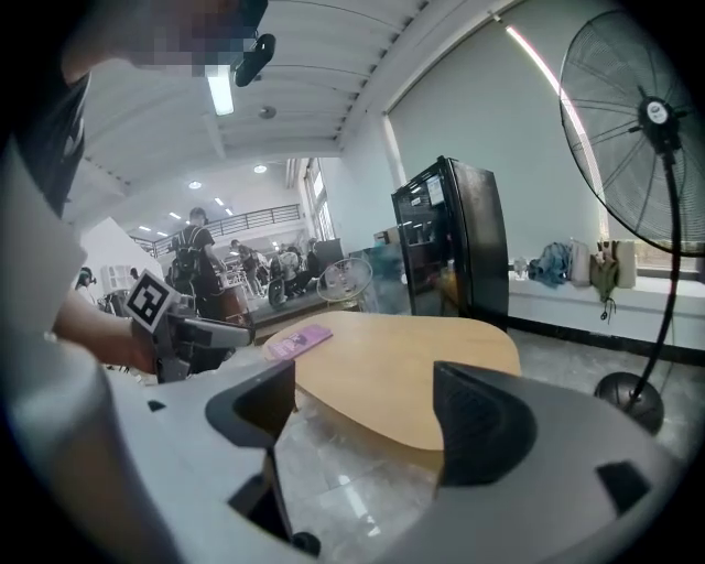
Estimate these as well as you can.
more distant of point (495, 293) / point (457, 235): Point (495, 293)
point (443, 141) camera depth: 49.0 inches
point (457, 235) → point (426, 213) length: 7.0 inches
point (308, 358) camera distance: 21.4 inches
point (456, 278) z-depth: 23.4 inches
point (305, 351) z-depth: 23.3 inches
